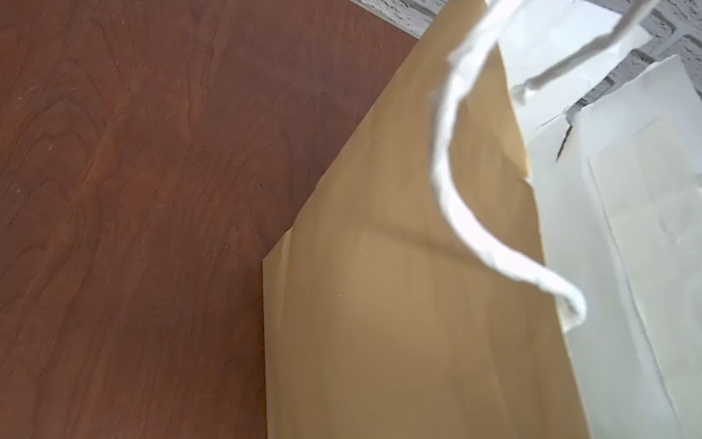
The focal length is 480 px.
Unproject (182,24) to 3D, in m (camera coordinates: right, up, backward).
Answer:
(-0.164, 0.176, -0.461)

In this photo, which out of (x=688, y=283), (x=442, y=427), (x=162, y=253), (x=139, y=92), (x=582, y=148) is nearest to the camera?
(x=442, y=427)

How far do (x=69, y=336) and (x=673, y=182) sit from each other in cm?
34.7

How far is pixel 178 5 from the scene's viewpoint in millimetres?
469

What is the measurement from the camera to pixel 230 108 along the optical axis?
44.2 cm

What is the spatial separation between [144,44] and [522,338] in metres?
0.415

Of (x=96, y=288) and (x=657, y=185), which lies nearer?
(x=657, y=185)

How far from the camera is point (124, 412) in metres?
0.296

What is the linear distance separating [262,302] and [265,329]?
2.1 centimetres

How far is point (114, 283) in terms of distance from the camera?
12.82 inches

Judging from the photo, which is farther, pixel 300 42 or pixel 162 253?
pixel 300 42

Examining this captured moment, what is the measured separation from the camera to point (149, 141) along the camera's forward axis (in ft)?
1.273

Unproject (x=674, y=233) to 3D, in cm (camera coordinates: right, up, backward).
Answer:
(14.3, -0.6, -22.3)

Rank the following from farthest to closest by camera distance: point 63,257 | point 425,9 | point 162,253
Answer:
point 425,9 → point 162,253 → point 63,257

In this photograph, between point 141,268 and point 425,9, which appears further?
point 425,9

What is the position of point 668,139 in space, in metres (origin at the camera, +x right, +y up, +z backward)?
(0.148, 0.035, -0.235)

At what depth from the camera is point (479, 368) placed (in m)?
0.156

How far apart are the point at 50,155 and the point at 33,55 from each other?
0.296ft

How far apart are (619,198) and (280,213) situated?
0.259 metres

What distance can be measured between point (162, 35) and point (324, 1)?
202 mm

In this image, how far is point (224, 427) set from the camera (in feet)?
1.051

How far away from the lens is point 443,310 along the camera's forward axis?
176 millimetres

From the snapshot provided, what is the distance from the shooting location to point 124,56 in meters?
0.413
